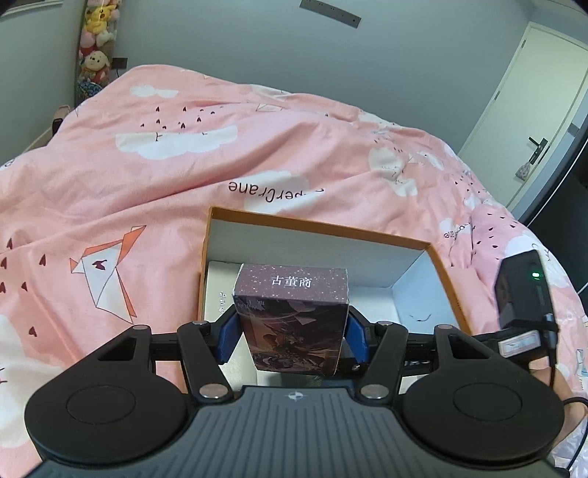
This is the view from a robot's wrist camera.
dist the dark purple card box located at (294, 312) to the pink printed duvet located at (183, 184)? Around 32.5 centimeters.
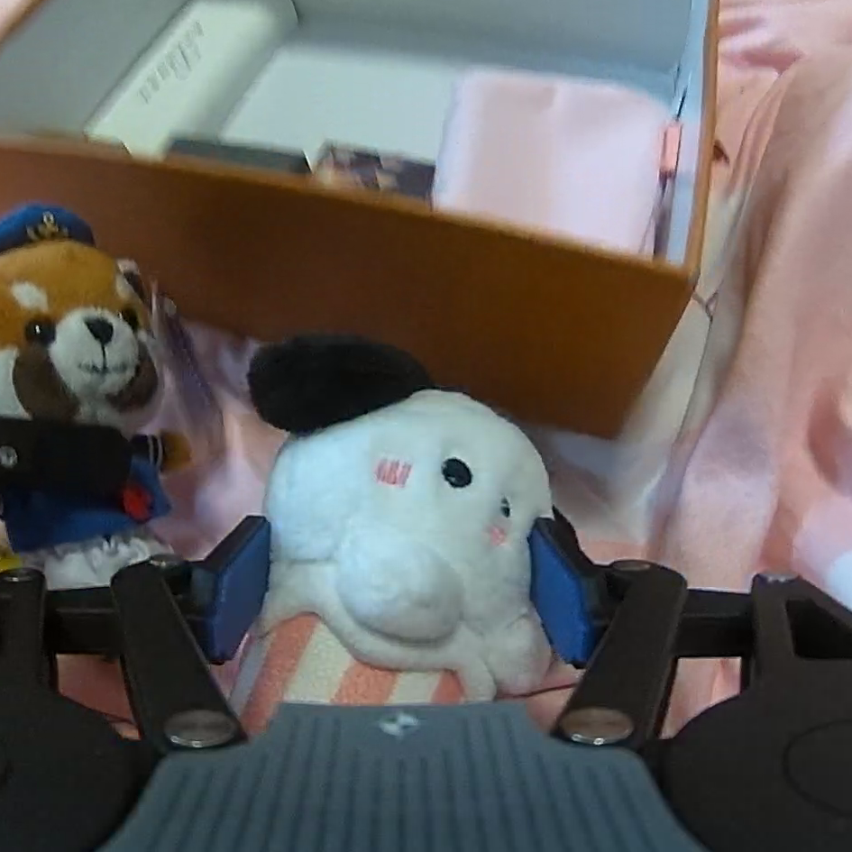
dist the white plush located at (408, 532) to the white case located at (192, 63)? Around 32.2 centimeters.
